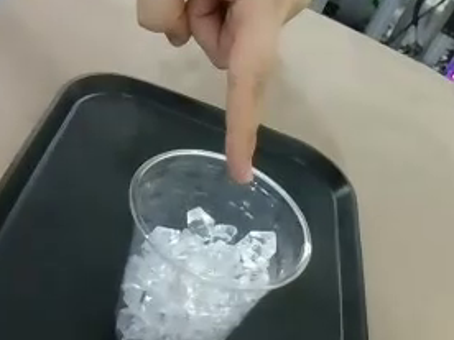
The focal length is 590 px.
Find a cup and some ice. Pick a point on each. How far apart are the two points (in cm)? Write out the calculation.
Cup: at (217, 240), depth ≈ 29.8 cm
Ice: at (193, 281), depth ≈ 27.1 cm
Offset across the image ≈ 2.2 cm
Depth offset = 29.8 − 27.1 = 2.7 cm
Straight-line distance = √(offset across the image² + depth offset²) = √(2.2² + 2.7²) = 3.5 cm
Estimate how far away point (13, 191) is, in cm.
37.1
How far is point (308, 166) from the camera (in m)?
0.525
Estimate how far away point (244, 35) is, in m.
0.259
